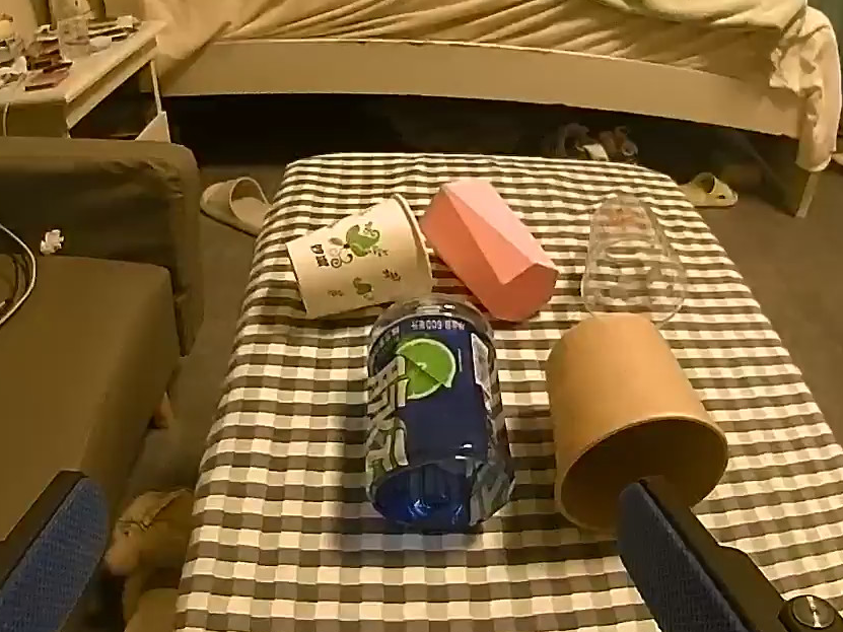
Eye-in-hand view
Hey, how wide's the pink box seen at (470, 223)? Use centimeters. Just the number.

5.6

What is the longest measurement of the pink box seen at (470, 223)? Use centimeters. Just the number.

10.5

Can you tell how far the brown paper cup seen at (627, 415) is from the camera? Use centimeters. Just the number.

24.2

What's the spatial distance between the pink box seen at (470, 223) and the brown paper cup seen at (627, 415)? Use centimeters. Just the number.

19.6

